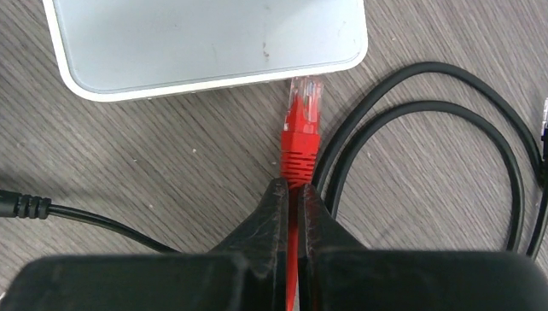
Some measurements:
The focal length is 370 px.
* **measured distance the surface at 263,25 to the surface at 209,143:** 49 mm.
* **the surface at 241,89/the surface at 263,25 farther from lens:** The surface at 241,89.
* **the surface at 236,142 distance from lens:** 149 mm.
